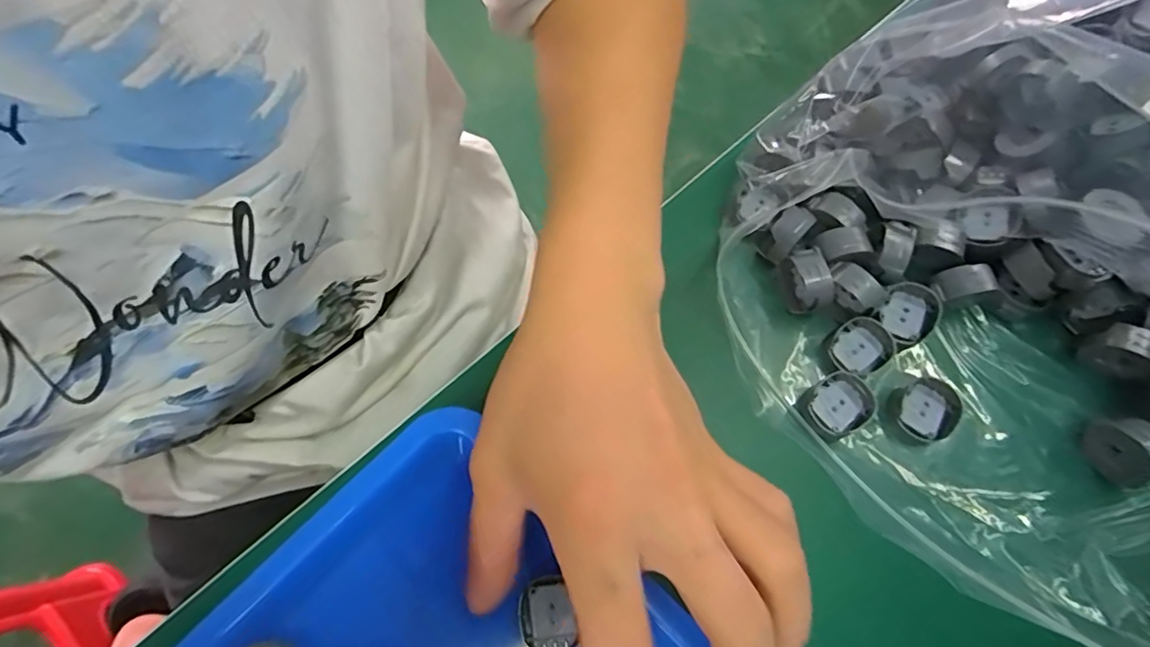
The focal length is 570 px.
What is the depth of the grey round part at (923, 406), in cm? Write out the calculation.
Endpoints: (885, 410), (962, 410)
Physical span ≈ 3.4 cm
Span in pixels = 962 − 885 = 77 px
Depth = focal length × physical span / span in pixels = 570 × 3.4 / 77 = 25.2 cm
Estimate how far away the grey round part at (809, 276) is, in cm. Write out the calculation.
Endpoints: (795, 252), (815, 308)
Physical span ≈ 2.8 cm
Span in pixels = √((815 − 795)² + (308 − 252)²) = 59 px
Depth = focal length × physical span / span in pixels = 570 × 2.8 / 59 = 27.1 cm
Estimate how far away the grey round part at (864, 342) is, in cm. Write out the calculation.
Endpoints: (835, 366), (883, 327)
Physical span ≈ 2.8 cm
Span in pixels = √((883 − 835)² + (366 − 327)²) = 62 px
Depth = focal length × physical span / span in pixels = 570 × 2.8 / 62 = 25.7 cm
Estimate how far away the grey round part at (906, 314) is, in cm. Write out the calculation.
Endpoints: (907, 281), (907, 346)
Physical span ≈ 3.0 cm
Span in pixels = 346 − 281 = 65 px
Depth = focal length × physical span / span in pixels = 570 × 3.0 / 65 = 26.3 cm
